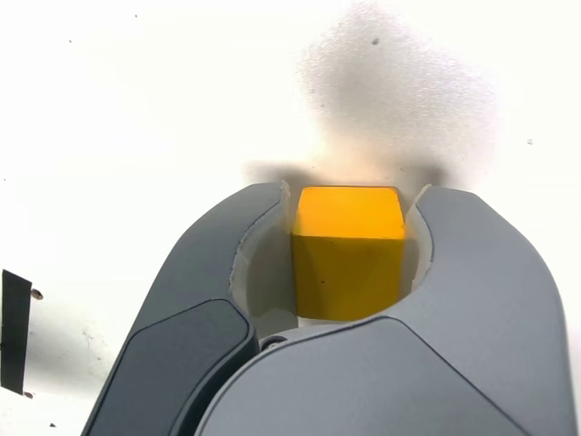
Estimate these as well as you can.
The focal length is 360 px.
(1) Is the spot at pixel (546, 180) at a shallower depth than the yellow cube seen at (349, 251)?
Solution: Nope.
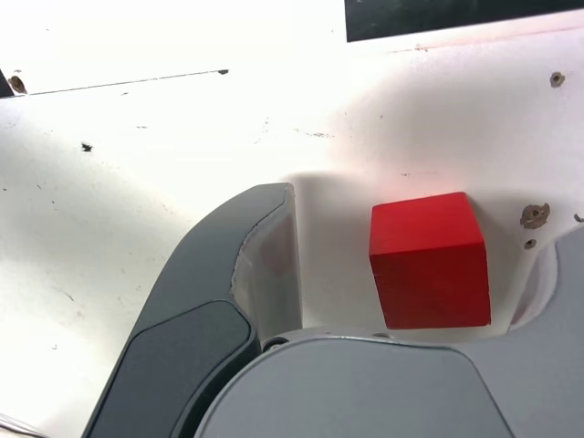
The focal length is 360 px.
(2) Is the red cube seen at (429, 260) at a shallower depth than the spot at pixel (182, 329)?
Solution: Nope.
